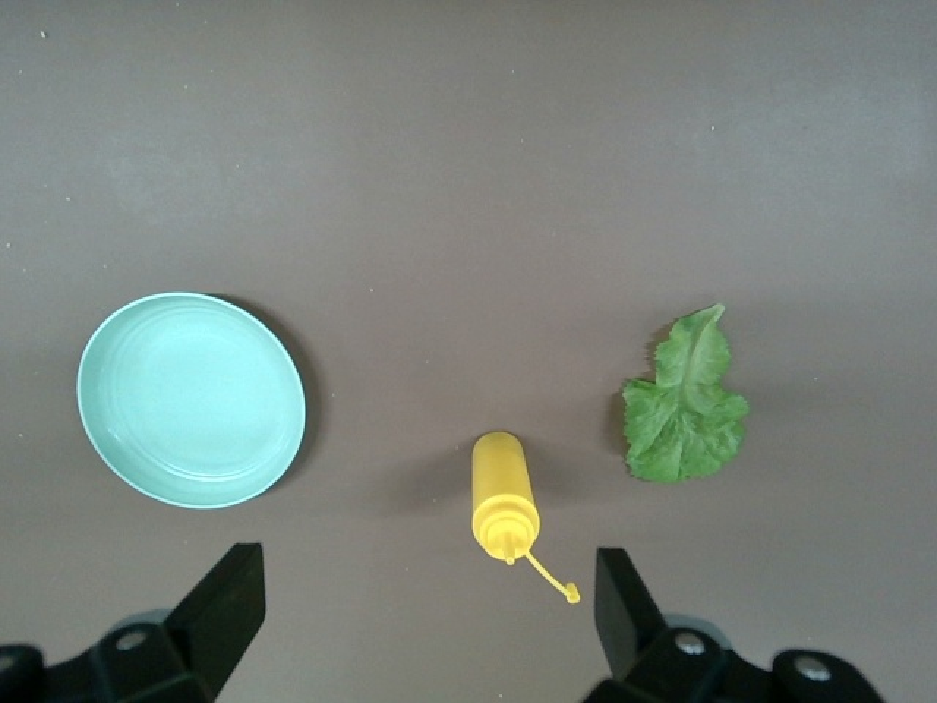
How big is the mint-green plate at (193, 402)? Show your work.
True size: about 19.6 cm
Edges: (78, 400), (303, 400)
Size in the image = 303 - 78 = 225 px
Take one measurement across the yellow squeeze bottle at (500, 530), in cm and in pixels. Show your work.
True size: about 4.5 cm
Edges: (476, 540), (537, 516)
Size in the image = sqrt((537 - 476)^2 + (540 - 516)^2) = 66 px
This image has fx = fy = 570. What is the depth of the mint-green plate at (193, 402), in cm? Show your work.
Distance = focal length * true size / size in the image = 570 * 19.6 / 225 = 49.7 cm
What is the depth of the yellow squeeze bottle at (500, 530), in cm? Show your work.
Distance = focal length * true size / size in the image = 570 * 4.5 / 66 = 38.9 cm
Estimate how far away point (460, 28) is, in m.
0.449
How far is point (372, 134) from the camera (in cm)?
46.7
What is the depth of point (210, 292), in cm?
49.6
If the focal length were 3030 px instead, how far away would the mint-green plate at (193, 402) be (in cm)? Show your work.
Distance = focal length * true size / size in the image = 3030 * 19.6 / 225 = 263.9 cm
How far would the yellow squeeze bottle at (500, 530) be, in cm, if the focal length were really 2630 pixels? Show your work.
Distance = focal length * true size / size in the image = 2630 * 4.5 / 66 = 179.3 cm
